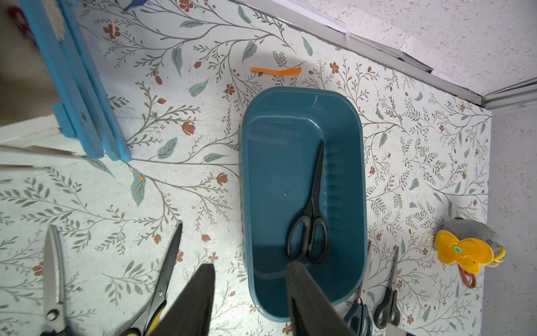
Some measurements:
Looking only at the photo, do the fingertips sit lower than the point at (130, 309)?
No.
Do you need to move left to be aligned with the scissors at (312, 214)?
no
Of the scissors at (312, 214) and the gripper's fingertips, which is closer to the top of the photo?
The scissors at (312, 214) is closer to the top edge than the gripper's fingertips.
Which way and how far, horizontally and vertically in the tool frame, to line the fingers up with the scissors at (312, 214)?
Go 8.5 centimetres to the right and 10.4 centimetres down.
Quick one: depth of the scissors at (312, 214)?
Somewhere near 29.0 centimetres.
